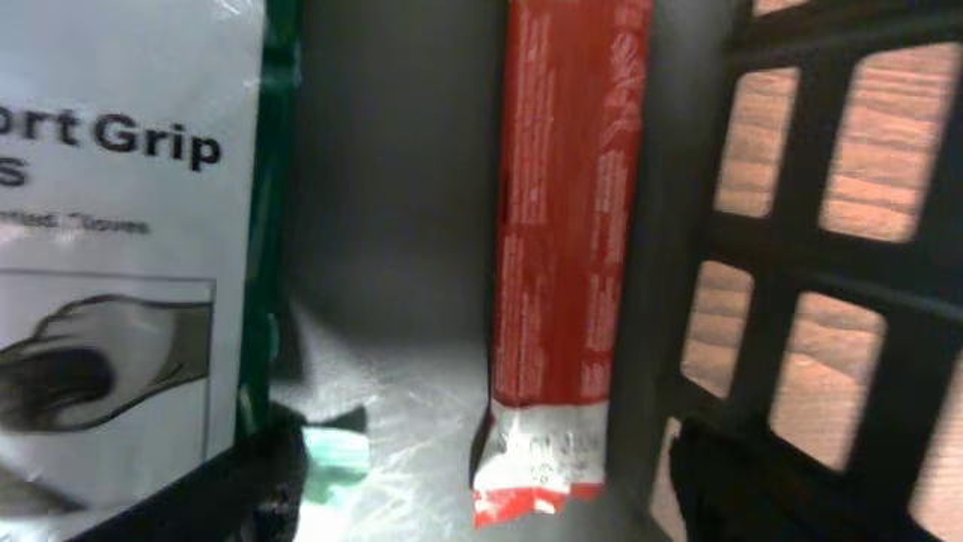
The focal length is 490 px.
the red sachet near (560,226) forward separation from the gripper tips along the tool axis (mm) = 21
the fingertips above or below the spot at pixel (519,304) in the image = below
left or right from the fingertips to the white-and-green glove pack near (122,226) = left
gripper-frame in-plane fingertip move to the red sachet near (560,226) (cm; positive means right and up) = 1.6, 3.7
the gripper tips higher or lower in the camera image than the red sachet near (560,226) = lower
